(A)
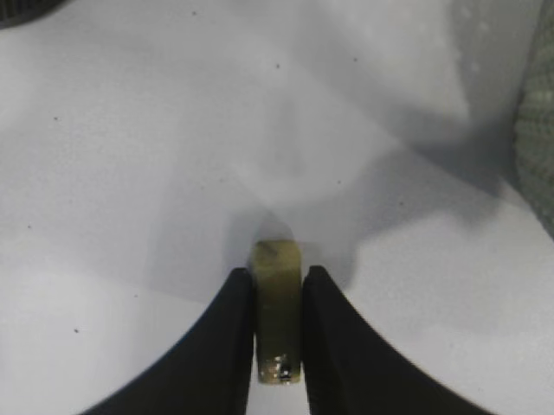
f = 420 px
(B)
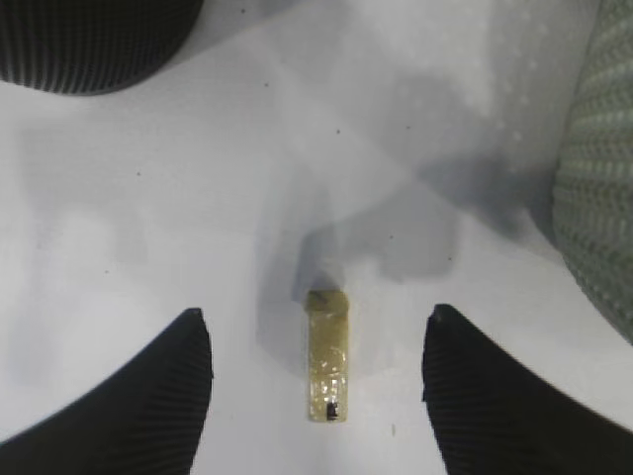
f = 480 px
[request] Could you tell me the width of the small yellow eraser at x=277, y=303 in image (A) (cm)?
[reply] 1.1 cm
